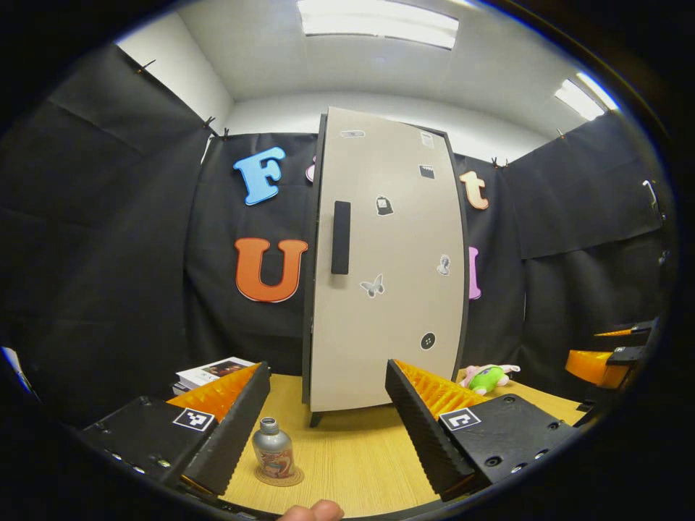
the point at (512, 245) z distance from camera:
115 cm
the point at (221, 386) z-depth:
9 cm
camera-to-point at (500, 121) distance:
160 cm
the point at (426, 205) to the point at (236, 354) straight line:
94 cm
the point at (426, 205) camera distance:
48 cm
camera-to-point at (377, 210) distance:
43 cm
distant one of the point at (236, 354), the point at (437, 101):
the point at (437, 101)
